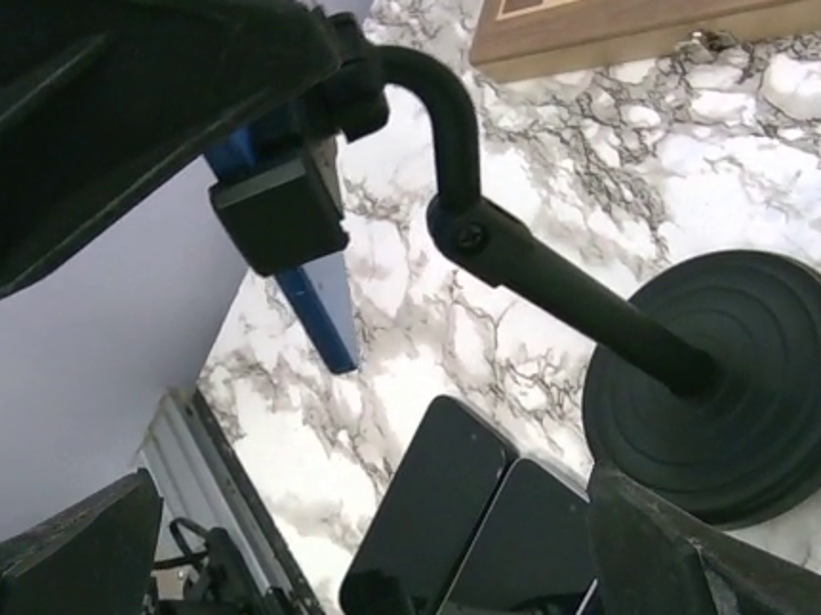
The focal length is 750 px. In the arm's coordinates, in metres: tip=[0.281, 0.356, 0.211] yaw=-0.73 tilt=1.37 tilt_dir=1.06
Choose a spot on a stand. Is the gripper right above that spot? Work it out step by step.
Stand: at (732, 374)
Spot straight below the gripper: (781, 583)
Gap right in the picture ≈ 0.006 m (as if seen from straight overhead; perspective puts the point's pixel left of the landing spot)
Gap up in the picture ≈ 0.074 m
Picture right, in the arm's axes = (cos(yaw), sin(yaw)) = (cos(-0.73), sin(-0.73)) = (0.745, -0.667)
Picture up, in the arm's axes = (-sin(yaw), cos(yaw)) = (0.667, 0.745)
Move = gap right × picture right + gap up × picture up = 0.006 × (0.745, -0.667) + 0.074 × (0.667, 0.745) = (0.054, 0.051) m
New position = tip + move = (0.281, 0.356) + (0.054, 0.051) = (0.335, 0.407) m
Distance to move = √(0.054² + 0.051²) = 0.074 m
Lined up (within 0.02 m)? 0.074 ≥ 0.02, so no
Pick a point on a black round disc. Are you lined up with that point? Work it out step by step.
Black round disc: at (736, 454)
Spot straight below the gripper: (781, 583)
Gap right in the picture ≈ 0.001 m
Gap up in the picture ≈ 0.045 m
Picture right, in the arm's axes = (cos(yaw), sin(yaw)) = (cos(-0.73), sin(-0.73)) = (0.745, -0.667)
Picture up, in the arm's axes = (-sin(yaw), cos(yaw)) = (0.667, 0.745)
Move = gap right × picture right + gap up × picture up = 0.001 × (0.745, -0.667) + 0.045 × (0.667, 0.745) = (0.031, 0.033) m
New position = tip + move = (0.281, 0.356) + (0.031, 0.033) = (0.312, 0.389) m
Distance to move = √(0.031² + 0.033²) = 0.045 m
Lined up (within 0.02 m)? 0.045 ≥ 0.02, so no
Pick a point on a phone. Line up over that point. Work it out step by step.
Phone: at (437, 501)
Spot straight below the gripper: (781, 583)
Gap right in the picture ≈ -0.166 m
Gap up in the picture ≈ 0.064 m
Picture right, in the arm's axes = (cos(yaw), sin(yaw)) = (cos(-0.73), sin(-0.73)) = (0.745, -0.667)
Picture up, in the arm's axes = (-sin(yaw), cos(yaw)) = (0.667, 0.745)
Move = gap right × picture right + gap up × picture up = -0.166 × (0.745, -0.667) + 0.064 × (0.667, 0.745) = (-0.081, 0.158) m
New position = tip + move = (0.281, 0.356) + (-0.081, 0.158) = (0.200, 0.514) m
Distance to move = √((-0.081)² + 0.158²) = 0.178 m
Lined up to begin with (within 0.02 m)? 0.178 ≥ 0.02, so no
